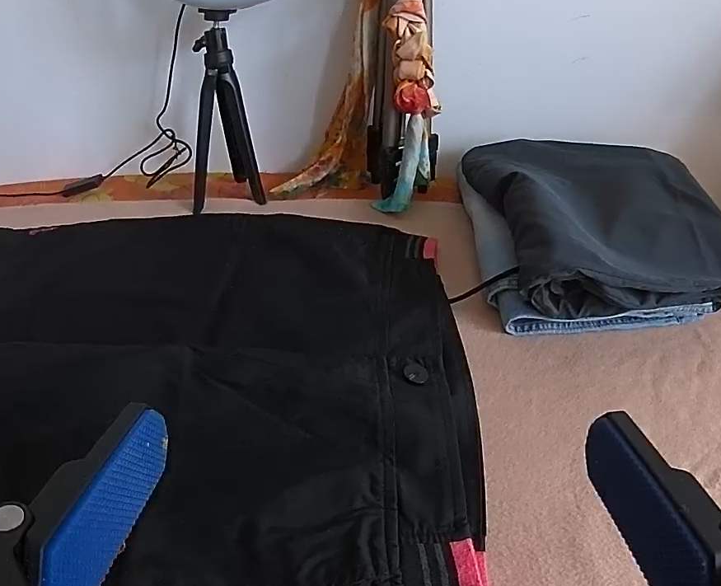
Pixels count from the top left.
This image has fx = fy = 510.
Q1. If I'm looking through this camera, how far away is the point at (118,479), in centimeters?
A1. 9 cm.

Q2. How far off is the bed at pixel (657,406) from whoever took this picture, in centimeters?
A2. 33 cm.

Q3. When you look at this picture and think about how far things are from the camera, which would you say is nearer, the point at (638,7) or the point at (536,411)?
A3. The point at (536,411).

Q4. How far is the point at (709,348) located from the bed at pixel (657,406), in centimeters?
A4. 11 cm.

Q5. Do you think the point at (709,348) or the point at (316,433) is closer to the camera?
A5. The point at (316,433).

